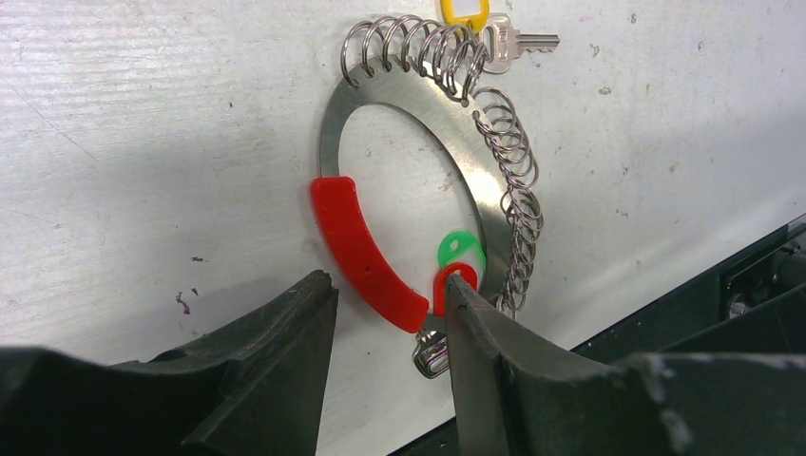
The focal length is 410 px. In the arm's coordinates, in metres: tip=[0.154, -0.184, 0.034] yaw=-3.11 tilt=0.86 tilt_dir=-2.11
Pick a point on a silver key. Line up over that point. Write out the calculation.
Silver key: pixel (508, 42)
Going straight down, the gripper lands at: (360, 266)
Gap right in the image ≈ 0.077 m
Gap up in the image ≈ 0.096 m
Image right, in the arm's axes = (cos(yaw), sin(yaw)) = (cos(-3.11), sin(-3.11)) = (-1.000, -0.032)
Image up, in the arm's axes = (-sin(yaw), cos(yaw)) = (0.032, -1.000)
Move = gap right × image right + gap up × image up = 0.077 × (-1.000, -0.032) + 0.096 × (0.032, -1.000) = (-0.074, -0.098) m
Target = tip + move = (0.154, -0.184) + (-0.074, -0.098) = (0.080, -0.282) m
Distance to move = √((-0.074)² + (-0.098)²) = 0.123 m
Lined up before moving (within 0.02 m)? 0.123 ≥ 0.02, so no
